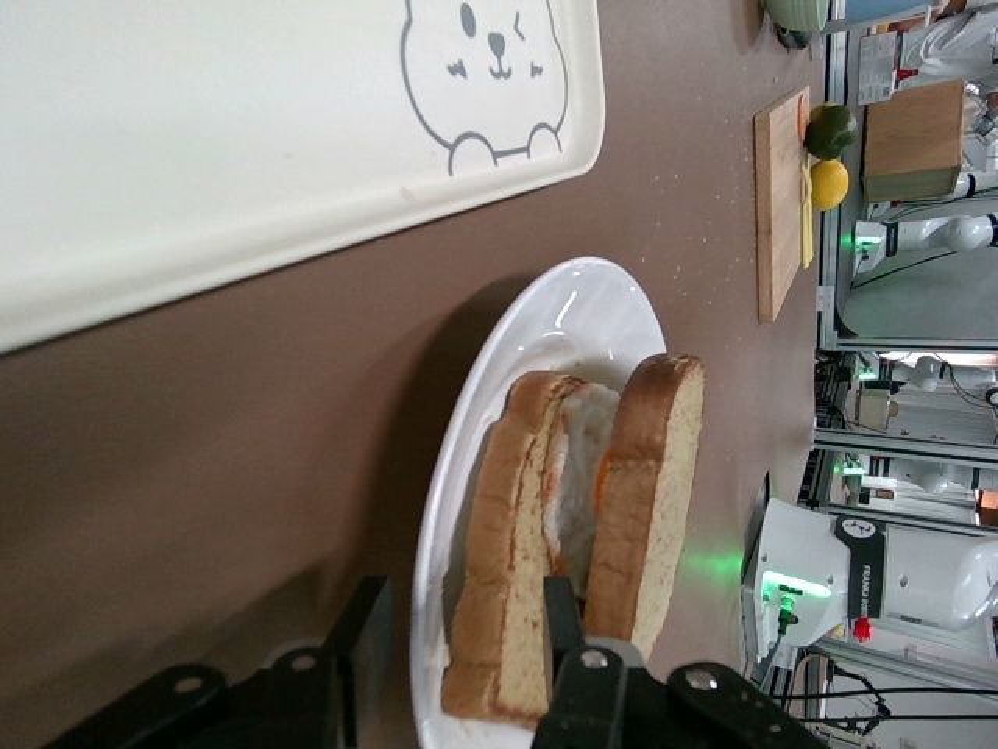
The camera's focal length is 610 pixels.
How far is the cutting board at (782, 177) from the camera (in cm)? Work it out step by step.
Physical size ≈ 24.0 cm
Endpoints: (782, 100), (782, 303)
Size in pixels = 303 - 100 = 203 px
Distance from the camera = focal length · physical size / size in pixels = 610 · 24.0 / 203 = 72.1 cm
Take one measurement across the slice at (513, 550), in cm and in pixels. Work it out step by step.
Physical size ≈ 12.1 cm
Endpoints: (492, 720), (536, 371)
Size in pixels = √((536 - 492)² + (720 - 371)²) = 352 px
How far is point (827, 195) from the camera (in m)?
0.930
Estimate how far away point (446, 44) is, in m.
0.199
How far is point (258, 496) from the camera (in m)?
0.148
